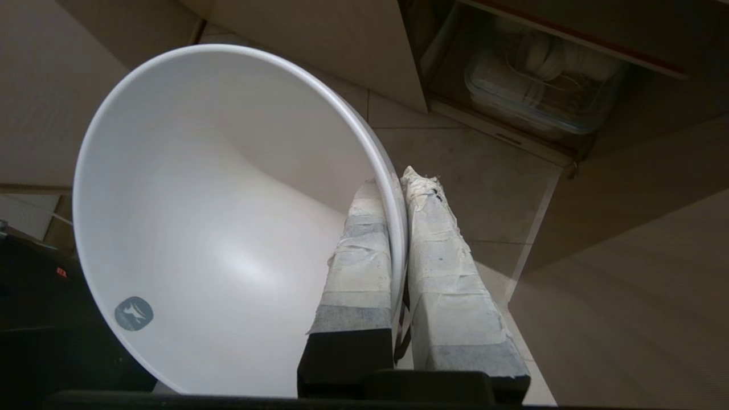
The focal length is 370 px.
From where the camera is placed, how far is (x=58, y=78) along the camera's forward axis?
965 mm

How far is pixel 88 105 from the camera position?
3.510 ft

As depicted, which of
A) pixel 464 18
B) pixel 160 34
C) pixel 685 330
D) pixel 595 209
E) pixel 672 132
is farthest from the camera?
pixel 160 34

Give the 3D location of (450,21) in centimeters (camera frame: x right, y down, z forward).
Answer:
(20.4, -45.1, 89.3)

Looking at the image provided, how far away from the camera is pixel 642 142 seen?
22.85 inches

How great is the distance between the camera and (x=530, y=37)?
0.787 metres

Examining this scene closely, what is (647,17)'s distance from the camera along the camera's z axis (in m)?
0.561

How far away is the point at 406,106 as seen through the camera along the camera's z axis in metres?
1.135

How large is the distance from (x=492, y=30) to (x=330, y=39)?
0.360 m

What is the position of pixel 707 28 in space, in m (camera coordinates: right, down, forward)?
(0.499, -0.261, 0.536)

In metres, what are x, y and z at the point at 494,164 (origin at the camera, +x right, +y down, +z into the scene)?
(0.376, -0.123, 1.082)

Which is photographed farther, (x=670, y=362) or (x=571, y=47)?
(x=571, y=47)

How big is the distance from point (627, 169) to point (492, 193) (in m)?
0.495

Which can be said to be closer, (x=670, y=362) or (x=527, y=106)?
(x=670, y=362)

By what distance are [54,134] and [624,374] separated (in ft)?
4.506

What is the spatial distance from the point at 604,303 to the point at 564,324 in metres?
0.117

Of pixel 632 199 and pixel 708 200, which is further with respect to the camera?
pixel 632 199

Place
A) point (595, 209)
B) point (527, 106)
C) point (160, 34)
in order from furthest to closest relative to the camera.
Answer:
1. point (160, 34)
2. point (527, 106)
3. point (595, 209)

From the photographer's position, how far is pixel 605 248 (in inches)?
22.24

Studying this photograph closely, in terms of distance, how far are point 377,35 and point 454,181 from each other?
1.945 feet

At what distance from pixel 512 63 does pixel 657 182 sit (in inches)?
17.09

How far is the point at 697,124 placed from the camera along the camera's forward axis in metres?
0.450

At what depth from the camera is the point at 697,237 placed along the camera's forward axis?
37.2 cm
